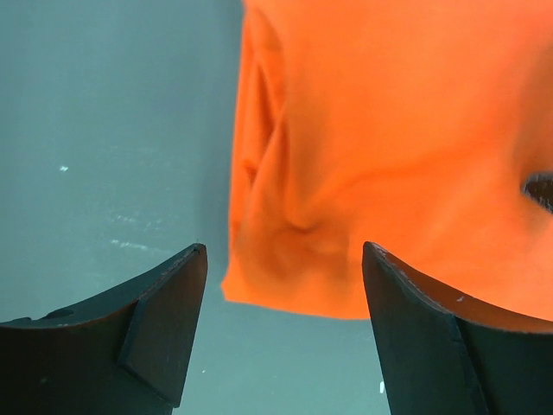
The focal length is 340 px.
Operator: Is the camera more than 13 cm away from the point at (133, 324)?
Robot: No
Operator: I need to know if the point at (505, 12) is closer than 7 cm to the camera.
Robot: No
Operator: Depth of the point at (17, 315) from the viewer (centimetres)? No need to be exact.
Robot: 22 cm
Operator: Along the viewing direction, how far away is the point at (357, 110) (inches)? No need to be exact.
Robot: 6 in
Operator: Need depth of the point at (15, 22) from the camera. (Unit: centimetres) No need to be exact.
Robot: 20 cm
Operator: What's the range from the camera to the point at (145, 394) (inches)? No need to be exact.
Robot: 3 in
